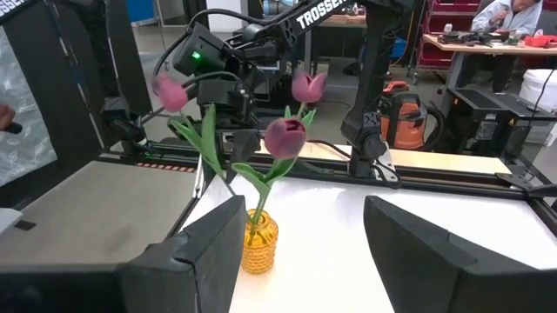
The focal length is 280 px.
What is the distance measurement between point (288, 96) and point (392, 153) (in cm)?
232.7

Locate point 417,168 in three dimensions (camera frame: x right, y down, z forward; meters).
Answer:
(0.348, 0.027, 0.708)

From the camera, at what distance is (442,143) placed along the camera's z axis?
225.2 cm

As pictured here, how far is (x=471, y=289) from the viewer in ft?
0.18

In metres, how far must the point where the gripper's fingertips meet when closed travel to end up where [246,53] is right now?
0.36

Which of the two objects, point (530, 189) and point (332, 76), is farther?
point (332, 76)

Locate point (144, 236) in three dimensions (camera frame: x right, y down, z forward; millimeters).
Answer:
(-794, 459, 1633)

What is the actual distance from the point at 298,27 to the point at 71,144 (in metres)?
2.33

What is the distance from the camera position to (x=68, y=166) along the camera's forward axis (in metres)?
2.12

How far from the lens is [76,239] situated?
5.314 ft

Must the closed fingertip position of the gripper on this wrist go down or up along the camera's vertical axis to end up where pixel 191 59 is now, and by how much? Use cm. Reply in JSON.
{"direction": "up", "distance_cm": 15.8}

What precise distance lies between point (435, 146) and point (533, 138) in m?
0.66

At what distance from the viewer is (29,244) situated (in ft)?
5.22

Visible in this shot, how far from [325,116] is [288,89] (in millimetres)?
498

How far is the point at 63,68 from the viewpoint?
200.1cm

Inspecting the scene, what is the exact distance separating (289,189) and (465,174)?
0.43 meters

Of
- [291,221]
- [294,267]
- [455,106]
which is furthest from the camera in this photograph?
[455,106]

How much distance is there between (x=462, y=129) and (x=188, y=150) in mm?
2085

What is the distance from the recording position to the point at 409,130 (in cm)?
205.7

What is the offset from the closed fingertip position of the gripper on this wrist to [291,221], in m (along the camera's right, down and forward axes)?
(0.013, 0.112, 0.466)

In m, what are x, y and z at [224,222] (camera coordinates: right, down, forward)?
(-0.015, 0.018, 0.079)

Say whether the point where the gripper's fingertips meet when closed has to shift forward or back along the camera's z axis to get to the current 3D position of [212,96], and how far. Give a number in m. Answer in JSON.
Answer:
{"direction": "forward", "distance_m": 0.256}

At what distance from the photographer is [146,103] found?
3.05 m

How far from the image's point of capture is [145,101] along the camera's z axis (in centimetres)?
302.7

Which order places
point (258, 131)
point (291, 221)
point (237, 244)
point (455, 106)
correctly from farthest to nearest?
point (455, 106)
point (291, 221)
point (258, 131)
point (237, 244)

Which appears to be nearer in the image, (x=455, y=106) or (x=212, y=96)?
(x=212, y=96)

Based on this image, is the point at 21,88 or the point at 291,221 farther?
the point at 21,88
